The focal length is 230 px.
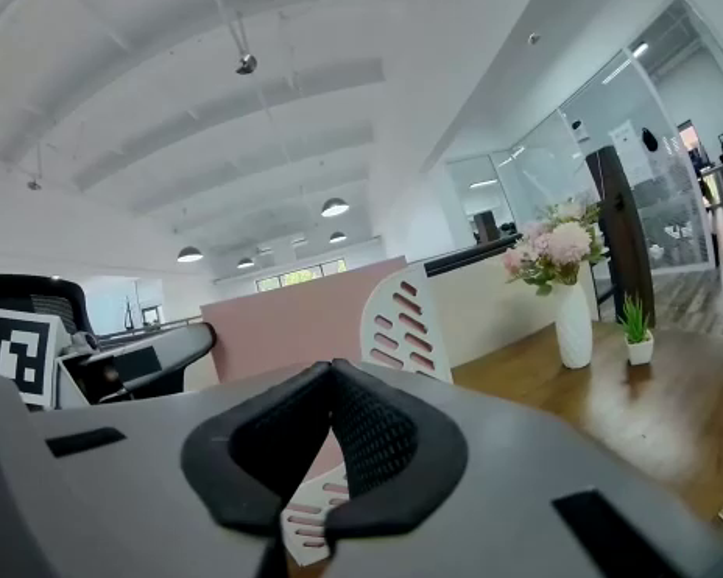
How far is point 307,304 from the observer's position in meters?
0.232

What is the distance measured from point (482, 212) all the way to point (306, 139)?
125.16 inches

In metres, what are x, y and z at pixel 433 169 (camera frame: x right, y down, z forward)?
(1.090, -1.697, 3.076)

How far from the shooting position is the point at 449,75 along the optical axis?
1480 millimetres

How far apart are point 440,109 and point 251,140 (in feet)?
9.741

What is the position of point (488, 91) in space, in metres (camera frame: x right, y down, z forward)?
(1.095, -1.541, 1.397)

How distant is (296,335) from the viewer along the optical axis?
22.5 cm

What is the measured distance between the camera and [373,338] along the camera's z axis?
25.5cm

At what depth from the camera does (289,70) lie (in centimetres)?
204.1

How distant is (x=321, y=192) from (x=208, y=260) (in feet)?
12.634

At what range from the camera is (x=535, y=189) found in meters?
3.198

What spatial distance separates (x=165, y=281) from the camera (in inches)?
191.48

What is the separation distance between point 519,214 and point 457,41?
304.2cm

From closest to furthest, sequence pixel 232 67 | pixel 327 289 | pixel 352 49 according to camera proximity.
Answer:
pixel 327 289 → pixel 232 67 → pixel 352 49

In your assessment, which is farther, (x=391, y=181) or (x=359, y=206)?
(x=359, y=206)

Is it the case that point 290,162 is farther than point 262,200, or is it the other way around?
point 262,200

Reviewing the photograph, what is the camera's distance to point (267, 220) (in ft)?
18.289

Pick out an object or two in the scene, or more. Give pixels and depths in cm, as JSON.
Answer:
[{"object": "folder", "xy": [292, 323], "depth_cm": 22.4}]
